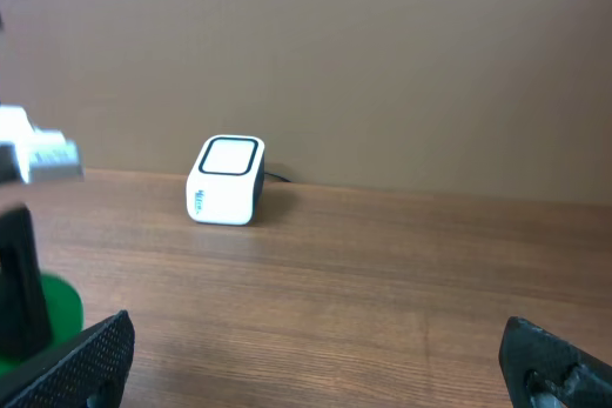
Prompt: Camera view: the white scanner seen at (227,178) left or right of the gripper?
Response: left

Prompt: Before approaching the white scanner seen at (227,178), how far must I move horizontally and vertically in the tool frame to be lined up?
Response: left 120 mm; down 115 mm

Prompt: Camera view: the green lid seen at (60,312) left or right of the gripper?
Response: left

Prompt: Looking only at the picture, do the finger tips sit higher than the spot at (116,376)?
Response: yes

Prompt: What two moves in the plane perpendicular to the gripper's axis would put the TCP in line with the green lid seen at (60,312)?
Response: left 148 mm; down 80 mm

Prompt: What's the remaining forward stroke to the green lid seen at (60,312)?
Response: around 96 mm

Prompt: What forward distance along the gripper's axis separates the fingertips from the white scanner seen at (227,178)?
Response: around 389 mm

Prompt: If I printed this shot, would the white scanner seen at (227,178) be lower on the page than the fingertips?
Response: no

